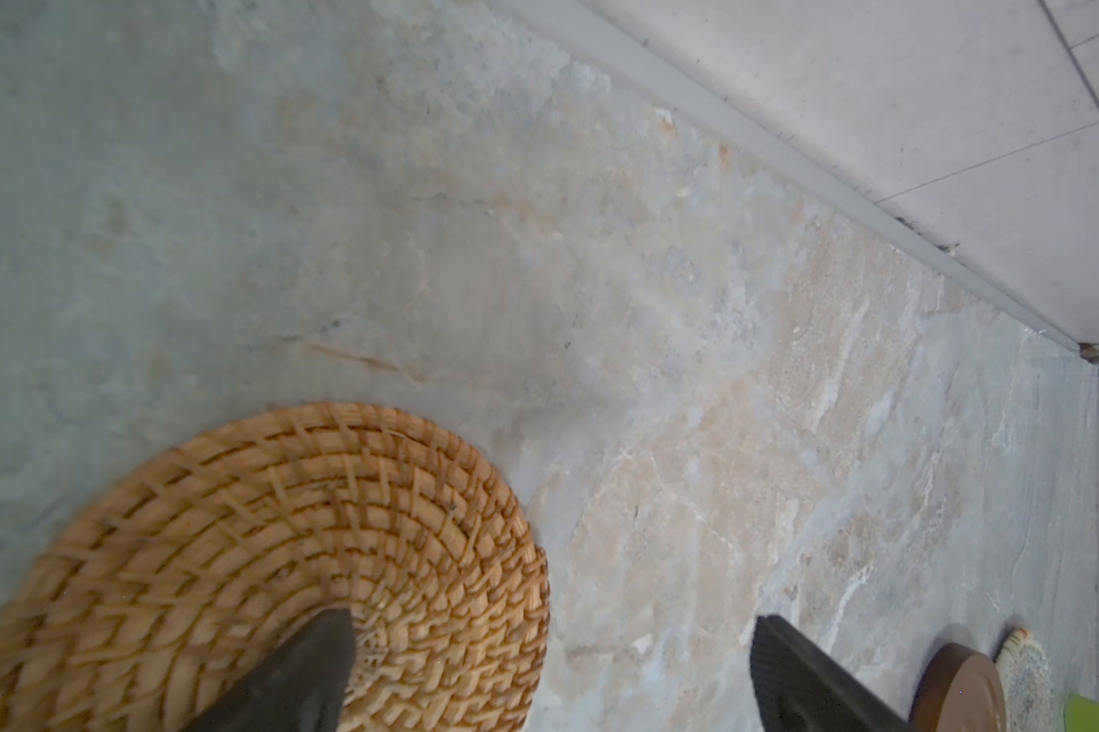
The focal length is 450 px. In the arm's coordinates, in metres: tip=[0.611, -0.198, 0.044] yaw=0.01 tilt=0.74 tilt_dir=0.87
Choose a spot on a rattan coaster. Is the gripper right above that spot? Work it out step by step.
Rattan coaster: pixel (266, 574)
Going straight down, the gripper lands at: (497, 590)
Offset right in the image ≈ -0.051 m
Offset up in the image ≈ 0.013 m
Image right, in the arm's axes = (cos(yaw), sin(yaw)) = (cos(0.01), sin(0.01)) = (1.000, 0.010)
Image up, in the arm's axes = (-sin(yaw), cos(yaw)) = (-0.010, 1.000)
Move = offset right × image right + offset up × image up = -0.051 × (1.000, 0.010) + 0.013 × (-0.010, 1.000) = (-0.051, 0.012) m
New position = tip + move = (0.611, -0.198) + (-0.051, 0.012) = (0.560, -0.186) m
Distance to move = √((-0.051)² + 0.012²) = 0.052 m
Lined up (within 0.02 m)? 0.052 ≥ 0.02, so no
